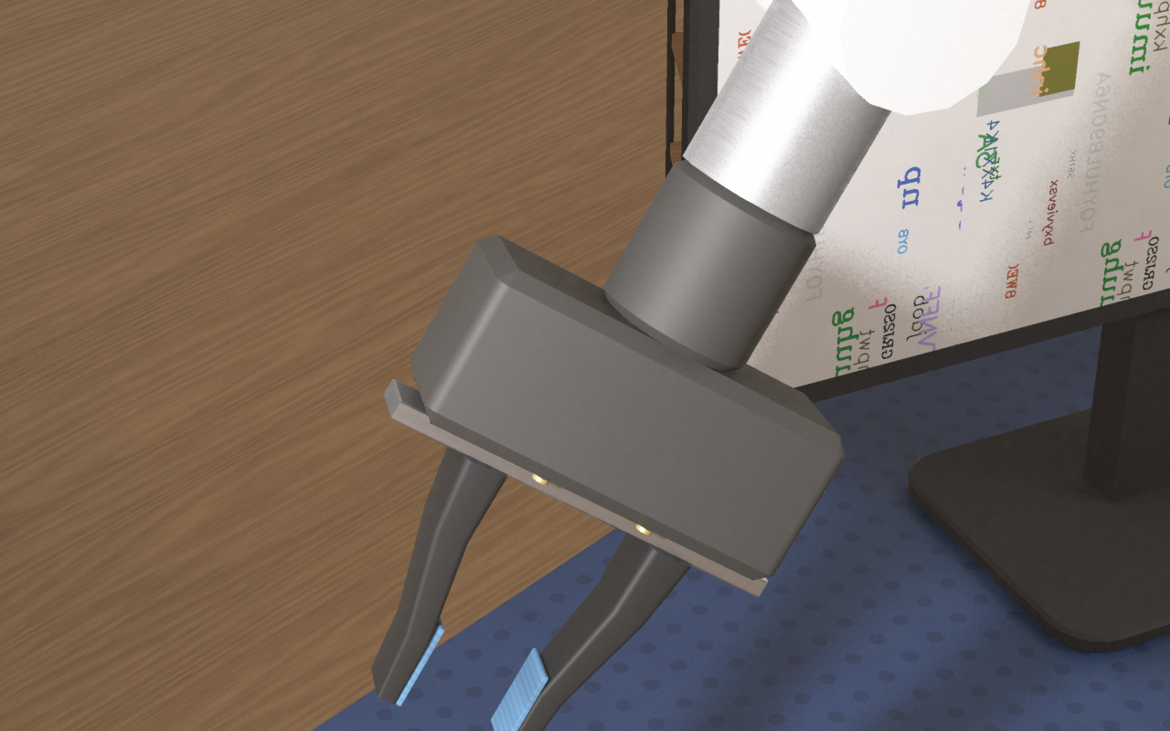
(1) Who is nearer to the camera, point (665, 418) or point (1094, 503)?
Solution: Point (665, 418)
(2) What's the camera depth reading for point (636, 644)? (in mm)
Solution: 1121 mm
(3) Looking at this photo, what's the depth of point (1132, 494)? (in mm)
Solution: 1202 mm
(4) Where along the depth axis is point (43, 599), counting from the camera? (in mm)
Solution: 2685 mm
